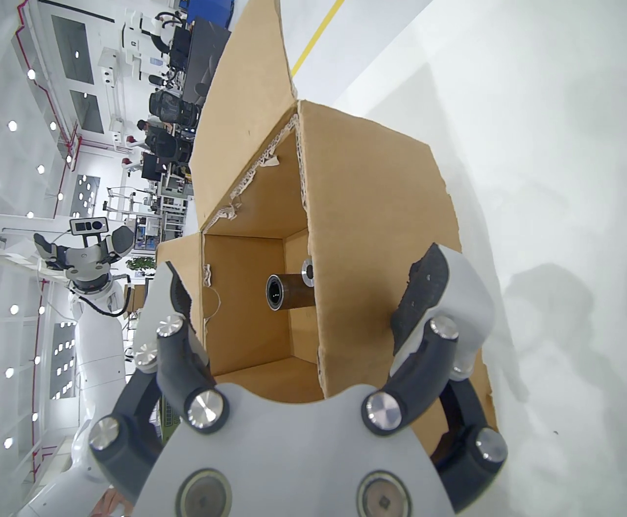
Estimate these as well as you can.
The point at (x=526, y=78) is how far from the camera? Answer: roughly 16.3 cm
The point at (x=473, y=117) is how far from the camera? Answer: roughly 19.7 cm
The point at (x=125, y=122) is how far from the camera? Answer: roughly 520.8 cm
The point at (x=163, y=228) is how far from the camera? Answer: roughly 494.7 cm
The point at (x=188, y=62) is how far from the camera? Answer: roughly 251.1 cm
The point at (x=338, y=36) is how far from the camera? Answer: roughly 137.8 cm
